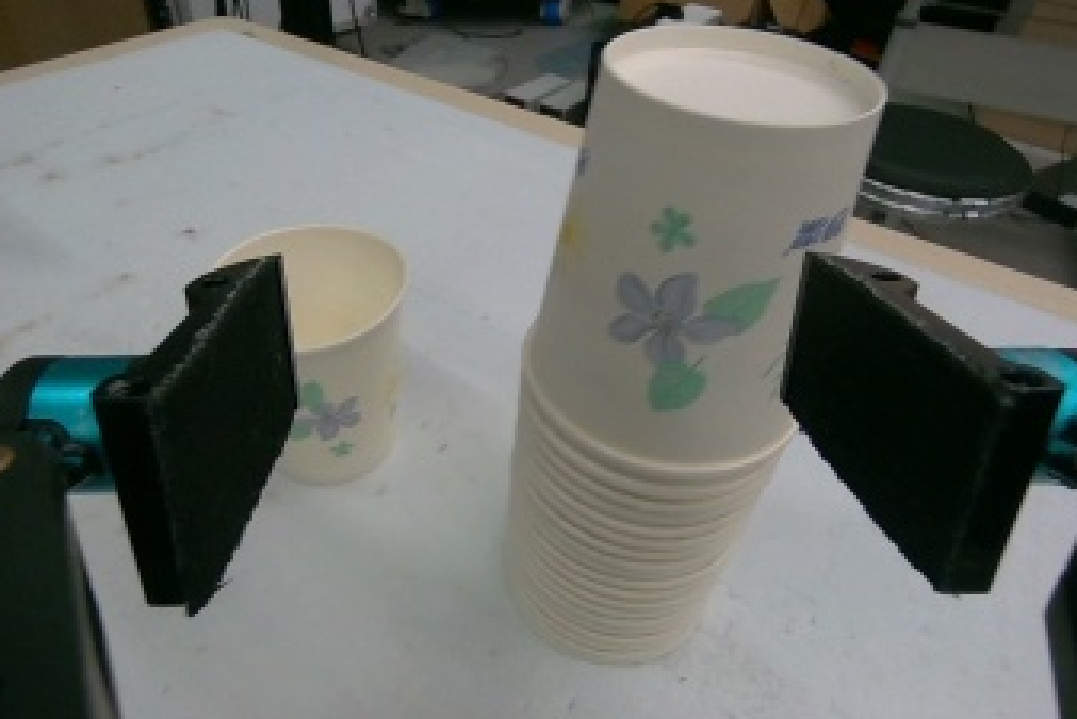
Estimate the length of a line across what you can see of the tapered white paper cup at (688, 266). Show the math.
Actual size ~ 9.8 cm
Opposite edges: (634, 455), (756, 34)
Size in the image = sqrt((756 - 634)**2 + (455 - 34)**2) = 438 px
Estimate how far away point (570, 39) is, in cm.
264.0
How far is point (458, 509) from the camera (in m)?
0.265
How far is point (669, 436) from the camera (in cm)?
15.4
